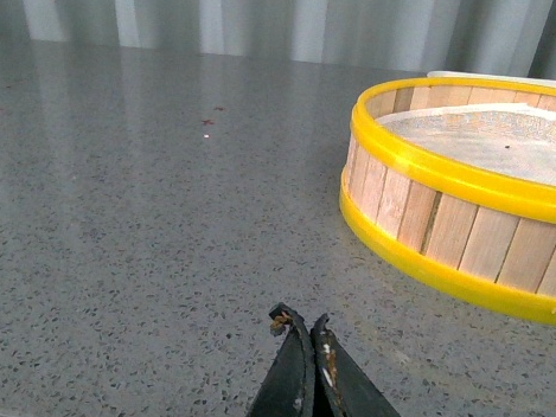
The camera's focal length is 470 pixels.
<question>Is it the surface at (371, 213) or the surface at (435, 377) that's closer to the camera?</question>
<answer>the surface at (435, 377)</answer>
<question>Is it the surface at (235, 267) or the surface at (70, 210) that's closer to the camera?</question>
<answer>the surface at (235, 267)</answer>
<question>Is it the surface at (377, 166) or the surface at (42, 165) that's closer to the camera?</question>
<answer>the surface at (377, 166)</answer>
